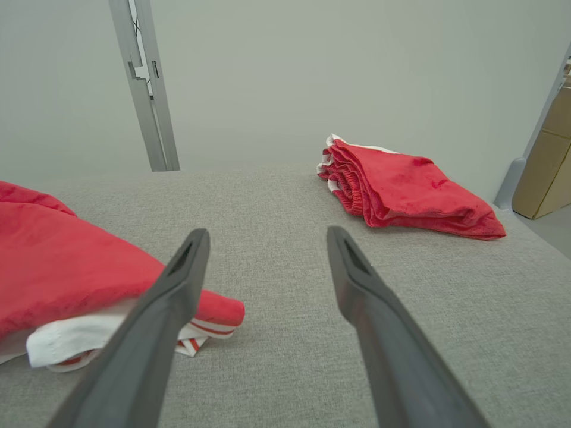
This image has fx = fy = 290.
Input: Tell me how far into the scene pixel (311,153) sits, measured from the camera.
1: 36.9 cm
2: 77.3 cm
Output: 2
Input: Does the gap between the lens and pixel (212,174) exceed 70 cm?
1: Yes
2: No
Output: 2
Input: How far back from the lens is pixel (278,339)?
1: 13.7 cm
2: 8.8 cm
3: 32.7 cm
4: 21.1 cm
Output: 4
Input: How far away does pixel (34,64) sit from the point where this was shot?
1: 10.8 cm
2: 57.3 cm
3: 32.9 cm
4: 18.9 cm
Output: 2
Input: What's the distance from my viewpoint to pixel (419,359)?
1: 53.2 cm
2: 13.2 cm
3: 6.6 cm
4: 26.5 cm
Output: 3
Input: Along the viewing direction, how far away is pixel (403,33)?
1: 65.6 cm
2: 40.8 cm
Output: 1
Input: In three-dimensional space, how far apart are pixel (34,64) and pixel (278,339)?
1: 117.2 cm
2: 77.5 cm
Output: 2
